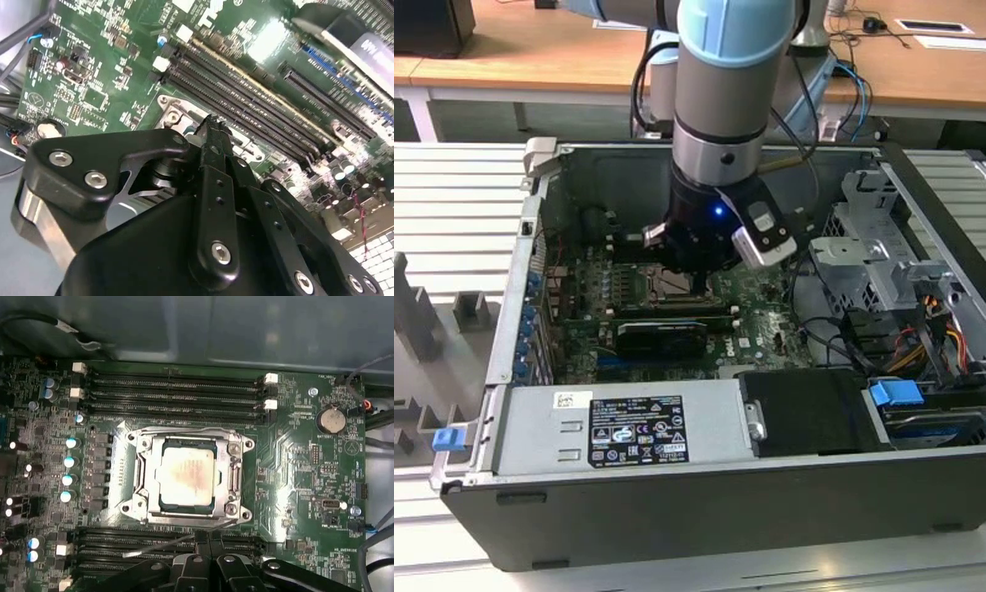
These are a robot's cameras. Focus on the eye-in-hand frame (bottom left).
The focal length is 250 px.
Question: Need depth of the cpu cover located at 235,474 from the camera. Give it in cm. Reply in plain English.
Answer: The depth of the cpu cover located at 235,474 is 19.6 cm.

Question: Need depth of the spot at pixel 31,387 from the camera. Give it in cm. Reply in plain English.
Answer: The depth of the spot at pixel 31,387 is 20.5 cm.

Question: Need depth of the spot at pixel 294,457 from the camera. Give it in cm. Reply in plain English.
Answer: The depth of the spot at pixel 294,457 is 20.5 cm.

